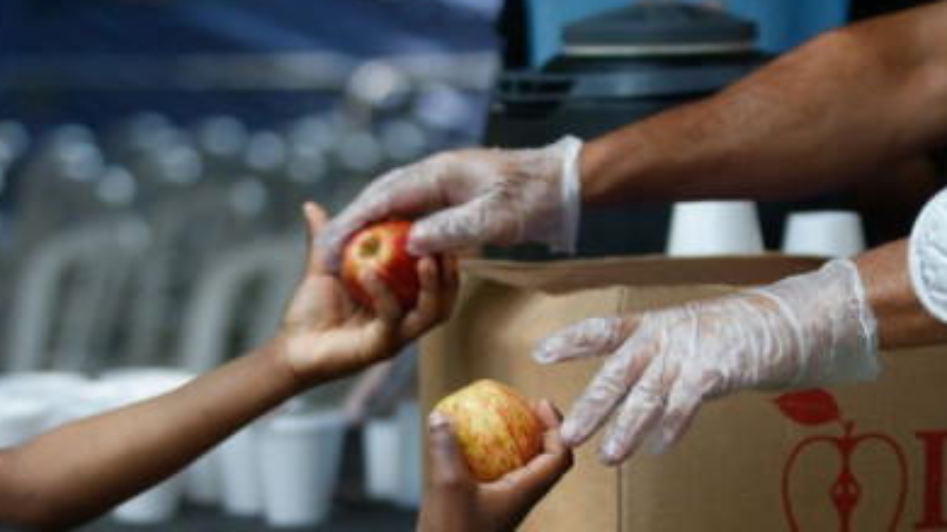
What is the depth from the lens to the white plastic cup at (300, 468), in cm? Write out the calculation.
Edge pixels: (300, 411), (300, 528)
Real size across the view ≈ 20.7 cm
Size in the image = 528 - 411 = 117 px
Focal length ≈ 2400 px
Distance from the camera = focal length * real size / size in the image = 2400 * 20.7 / 117 = 424.6 cm
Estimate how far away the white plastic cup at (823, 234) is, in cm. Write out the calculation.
Edge pixels: (782, 235), (865, 235)
Real size across the view ≈ 11.5 cm
Size in the image = 865 - 782 = 83 px
Distance from the camera = focal length * real size / size in the image = 2400 * 11.5 / 83 = 332.5 cm
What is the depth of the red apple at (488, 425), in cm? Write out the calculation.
Edge pixels: (465, 385), (520, 468)
Real size across the view ≈ 9.4 cm
Size in the image = sqrt((520 - 465)^2 + (468 - 385)^2) = 100 px
Distance from the camera = focal length * real size / size in the image = 2400 * 9.4 / 100 = 225.6 cm
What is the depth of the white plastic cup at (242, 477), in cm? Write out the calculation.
Edge pixels: (243, 428), (251, 517)
Real size across the view ≈ 16.2 cm
Size in the image = sqrt((251 - 243)^2 + (517 - 428)^2) = 89 px
Distance from the camera = focal length * real size / size in the image = 2400 * 16.2 / 89 = 436.9 cm
